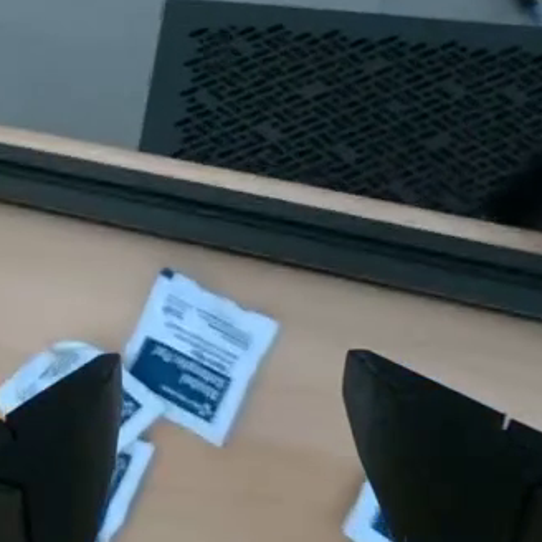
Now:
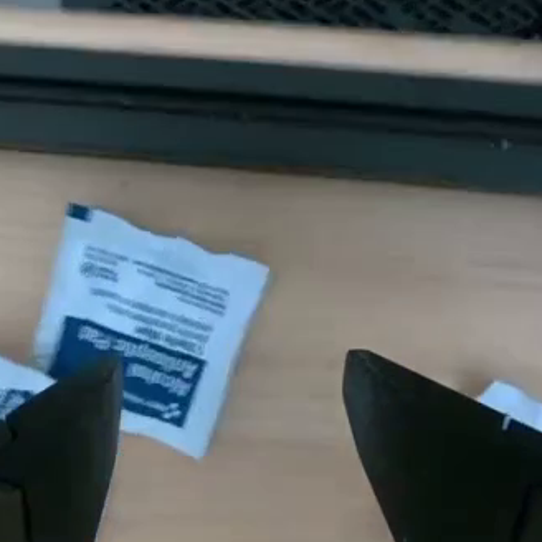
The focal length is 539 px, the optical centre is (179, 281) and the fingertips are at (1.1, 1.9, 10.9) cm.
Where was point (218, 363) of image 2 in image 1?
[239, 381]
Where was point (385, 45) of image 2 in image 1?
[381, 207]
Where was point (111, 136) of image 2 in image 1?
[198, 229]
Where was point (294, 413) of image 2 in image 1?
[289, 424]
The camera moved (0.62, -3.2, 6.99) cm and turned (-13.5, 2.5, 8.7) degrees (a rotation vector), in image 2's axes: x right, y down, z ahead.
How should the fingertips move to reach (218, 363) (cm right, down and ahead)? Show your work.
Same point in image 1: (239, 381)
Lens distortion: small
With the camera's turn undone = (239, 381) rotated by (13.5, -2.5, -8.7) degrees = (219, 245)
Parallax in y = 245 − 363 = -118 px
Pixels from centre = 245 − 281 = -36 px
Depth = (focal length × move down − pixels from centre × move ahead) ÷ parallax = (539 × (-3.2) − (-36) × 6.99) ÷ (-118) = (-1724.8 − (-251.64)) ÷ (-118) = -1473.16 ÷ (-118) = 12.5 cm
Right of the camera = (x − centre x) × depth ÷ focal length = (218 − 179) × 12.5 ÷ 539 = 0.9 cm
Down from the camera = (y − centre y) × depth ÷ focal length = (363 − 281) × 12.5 ÷ 539 = 1.9 cm
From the fingertips = (right, down, depth) − fingertips = (0.9, 1.9, 12.5) − (1.1, 1.9, 10.9) = (-0.2, 0.0, 1.6) cm
Between the fingers? maybe
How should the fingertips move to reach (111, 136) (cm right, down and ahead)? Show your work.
Same point in image 1: (198, 229)
Lens distortion: small
With the camera's turn undone = (198, 229) rotated by (13.5, -2.5, -8.7) degrees = (156, 95)
Parallax in x = 156 − 111 = 45 px
Pixels from centre = 156 − 179 = -23 px
Depth = (focal length × move right − pixels from centre × move ahead) ÷ parallax = (539 × 0.62 − (-23) × 6.99) ÷ 45 = (334.18 − (-160.77)) ÷ 45 = 494.95 ÷ 45 = 11.0 cm
Right of the camera = (x − centre x) × depth ÷ focal length = (111 − 179) × 11.0 ÷ 539 = -1.4 cm
Down from the camera = (y − centre y) × depth ÷ focal length = (136 − 281) × 11.0 ÷ 539 = -3.0 cm
From the fingertips = (right, down, depth) − fingertips = (-1.4, -3.0, 11.0) − (1.1, 1.9, 10.9) = (-2.5, -4.9, 0.1) cm
Between the fingers? no
